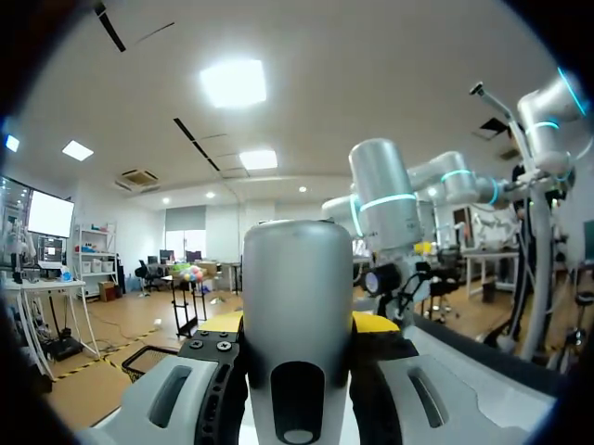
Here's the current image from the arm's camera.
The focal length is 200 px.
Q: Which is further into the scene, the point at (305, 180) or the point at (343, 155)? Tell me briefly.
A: The point at (305, 180), by depth.
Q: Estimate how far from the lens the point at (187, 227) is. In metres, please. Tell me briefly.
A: Close to 4.81 meters.
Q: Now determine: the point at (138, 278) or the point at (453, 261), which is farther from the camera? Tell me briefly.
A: Farther: the point at (138, 278)
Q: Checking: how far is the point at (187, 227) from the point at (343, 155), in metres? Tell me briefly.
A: I get 4.38 meters.
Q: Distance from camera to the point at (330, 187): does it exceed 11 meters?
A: no
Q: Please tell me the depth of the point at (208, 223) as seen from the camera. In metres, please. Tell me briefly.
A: The depth is 4.87 meters.
